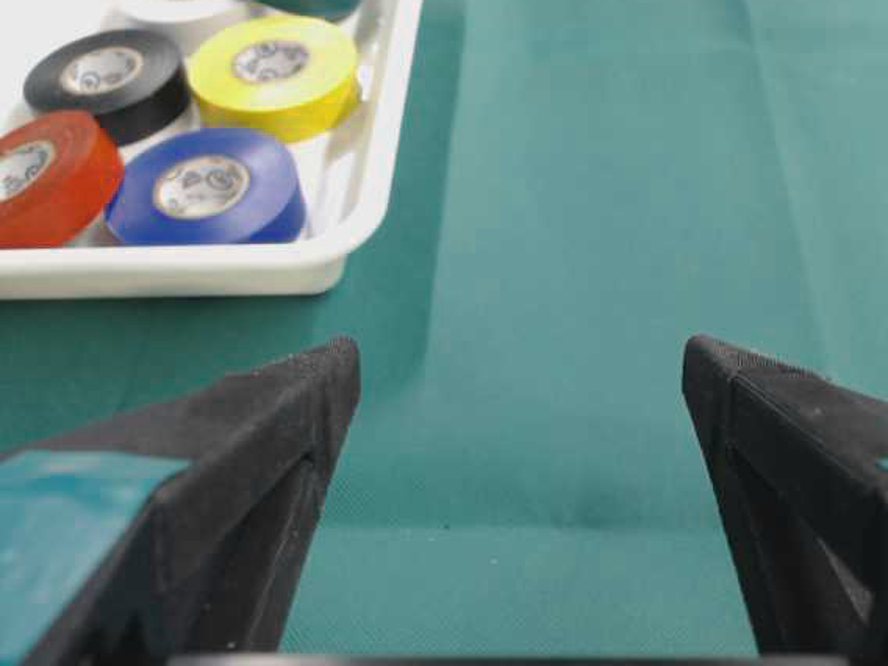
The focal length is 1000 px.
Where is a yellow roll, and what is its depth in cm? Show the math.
Pixel: (279, 74)
Edge pixels: (189, 78), (355, 78)
Span in pixels = 355 - 189 = 166 px
True span ≈ 7.3 cm
Distance = focal length * true span / span in pixels = 1000 * 7.3 / 166 = 44.0 cm
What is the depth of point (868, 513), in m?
0.100
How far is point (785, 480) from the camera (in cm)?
12.6
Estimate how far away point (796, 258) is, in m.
0.371
